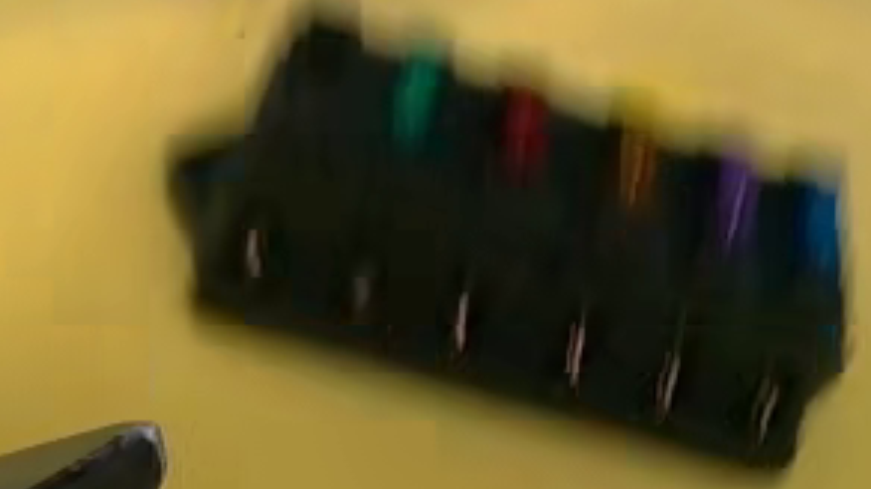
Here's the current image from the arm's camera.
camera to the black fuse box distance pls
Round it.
20 cm
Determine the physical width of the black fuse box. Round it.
5 cm
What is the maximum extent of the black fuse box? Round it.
12 cm
